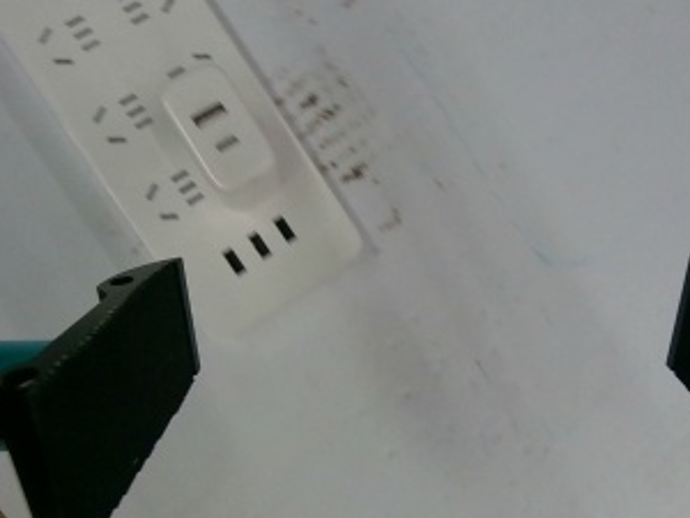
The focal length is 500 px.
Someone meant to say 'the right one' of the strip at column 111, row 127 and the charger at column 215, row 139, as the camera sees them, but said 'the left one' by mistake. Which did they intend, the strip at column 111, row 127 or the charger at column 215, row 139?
the charger
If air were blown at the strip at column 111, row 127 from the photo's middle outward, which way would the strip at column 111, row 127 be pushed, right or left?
left
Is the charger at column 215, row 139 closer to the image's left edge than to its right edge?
yes
